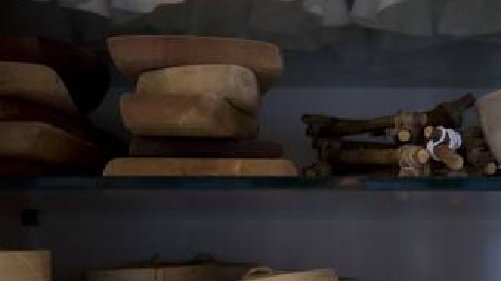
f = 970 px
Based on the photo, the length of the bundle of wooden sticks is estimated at 173 millimeters.
